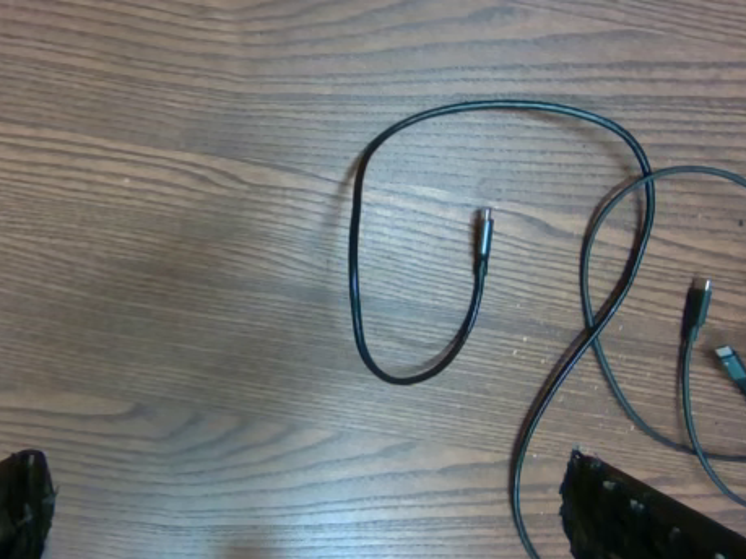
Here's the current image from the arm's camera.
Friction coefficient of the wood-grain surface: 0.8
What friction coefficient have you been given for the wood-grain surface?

0.8

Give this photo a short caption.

Black cables on a wooden surface

Camera view: the metal-tipped plug near (485,228) left or right of the gripper?

right

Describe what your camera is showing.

Several dark cables with metal-tipped plugs lie loosely curved and crossing on a brown wood-grain surface, with black gripper parts at the bottom corners.

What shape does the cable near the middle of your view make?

A curving, open loop

Depth of the metal-tipped plug near (485,228) from the viewer?

33.3 cm

